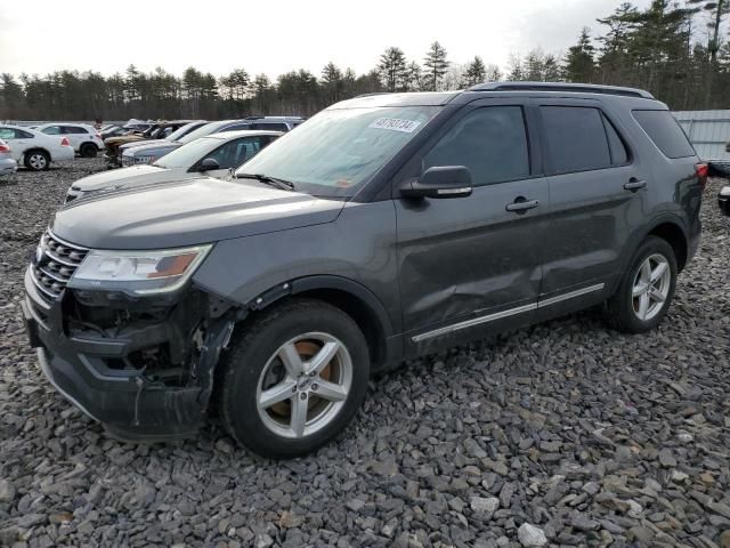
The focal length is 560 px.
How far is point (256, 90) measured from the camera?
74.6 metres

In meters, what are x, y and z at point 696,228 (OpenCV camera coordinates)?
(2.80, -0.38, 4.76)

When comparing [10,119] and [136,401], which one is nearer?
[136,401]

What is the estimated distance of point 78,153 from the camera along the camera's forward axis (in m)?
26.8

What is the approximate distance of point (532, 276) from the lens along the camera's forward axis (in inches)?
144

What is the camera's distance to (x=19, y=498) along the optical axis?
102 inches

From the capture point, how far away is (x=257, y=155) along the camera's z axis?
4.09 metres

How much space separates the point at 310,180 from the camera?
328cm

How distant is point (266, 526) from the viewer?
2.43 metres

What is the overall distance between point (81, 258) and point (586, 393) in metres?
3.02

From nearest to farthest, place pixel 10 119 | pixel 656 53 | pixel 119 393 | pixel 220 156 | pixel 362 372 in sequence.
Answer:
pixel 119 393
pixel 362 372
pixel 220 156
pixel 656 53
pixel 10 119

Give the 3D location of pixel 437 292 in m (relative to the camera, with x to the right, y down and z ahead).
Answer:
(0.41, 0.11, 3.22)

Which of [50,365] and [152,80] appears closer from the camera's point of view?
[50,365]

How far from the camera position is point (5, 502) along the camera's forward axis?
2.54m

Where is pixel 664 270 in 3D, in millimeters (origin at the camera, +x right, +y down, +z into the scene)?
(2429, -32, 4574)

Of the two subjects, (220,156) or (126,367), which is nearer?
(126,367)

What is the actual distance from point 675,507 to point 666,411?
954mm

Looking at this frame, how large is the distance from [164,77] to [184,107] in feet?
17.7

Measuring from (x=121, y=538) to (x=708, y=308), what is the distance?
502 cm

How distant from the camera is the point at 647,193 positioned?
13.9ft

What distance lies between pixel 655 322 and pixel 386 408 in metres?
2.59

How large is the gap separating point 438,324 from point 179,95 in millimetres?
81345

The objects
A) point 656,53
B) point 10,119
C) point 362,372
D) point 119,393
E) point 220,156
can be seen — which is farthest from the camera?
point 10,119
